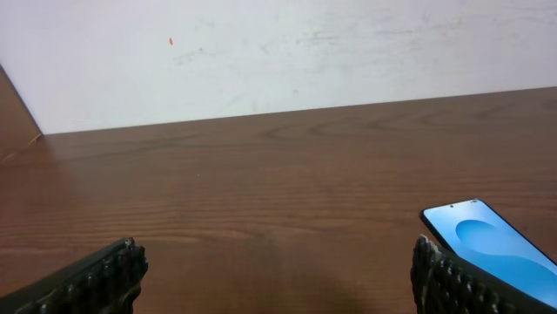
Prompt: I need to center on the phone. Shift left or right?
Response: right

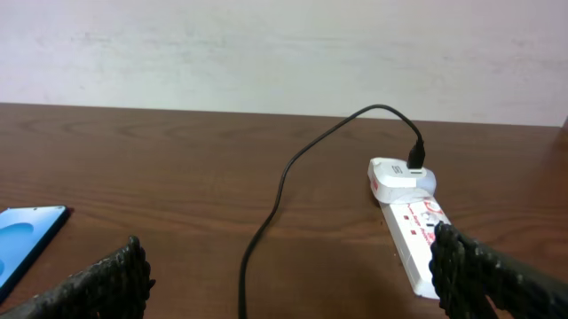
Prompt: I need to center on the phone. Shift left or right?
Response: left

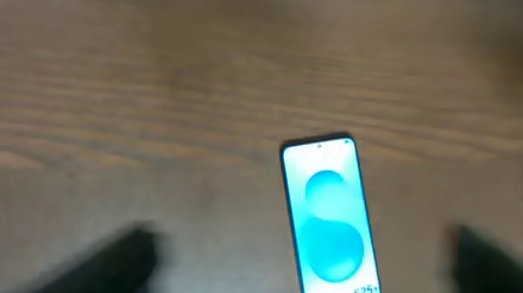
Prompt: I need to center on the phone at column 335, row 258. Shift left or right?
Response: right

